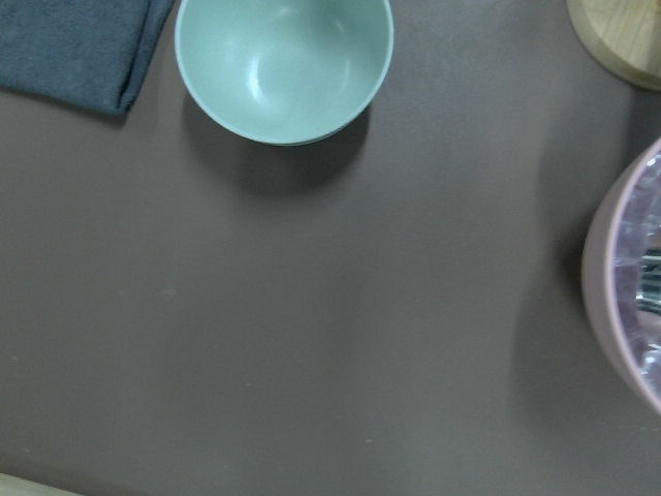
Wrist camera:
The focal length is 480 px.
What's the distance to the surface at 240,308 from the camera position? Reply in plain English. Judging by eye, the surface at 240,308 is 34.0 cm from the camera.
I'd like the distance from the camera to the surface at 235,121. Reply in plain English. The surface at 235,121 lies at roughly 30.8 cm from the camera.
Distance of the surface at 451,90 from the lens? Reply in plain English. In this image, the depth of the surface at 451,90 is roughly 34.2 cm.
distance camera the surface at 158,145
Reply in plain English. The surface at 158,145 sits 35.0 cm from the camera.
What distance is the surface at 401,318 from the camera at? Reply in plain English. In this image, the depth of the surface at 401,318 is roughly 33.4 cm.
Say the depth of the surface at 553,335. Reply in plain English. From where the picture was taken, the surface at 553,335 is about 32.8 cm away.
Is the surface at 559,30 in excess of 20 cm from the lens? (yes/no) yes
